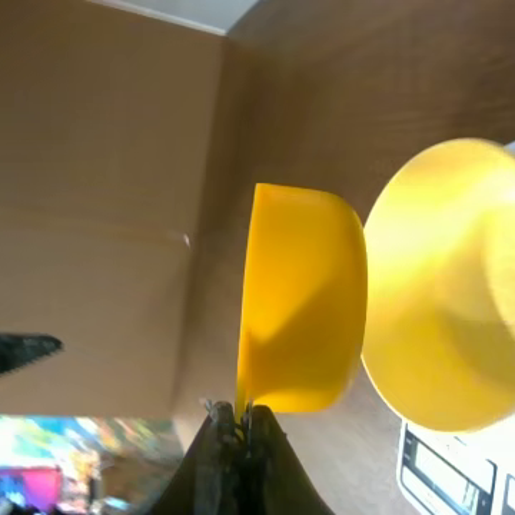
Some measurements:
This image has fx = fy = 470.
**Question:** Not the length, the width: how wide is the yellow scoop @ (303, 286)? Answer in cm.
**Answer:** 3 cm

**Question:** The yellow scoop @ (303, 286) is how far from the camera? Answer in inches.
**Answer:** 5 in

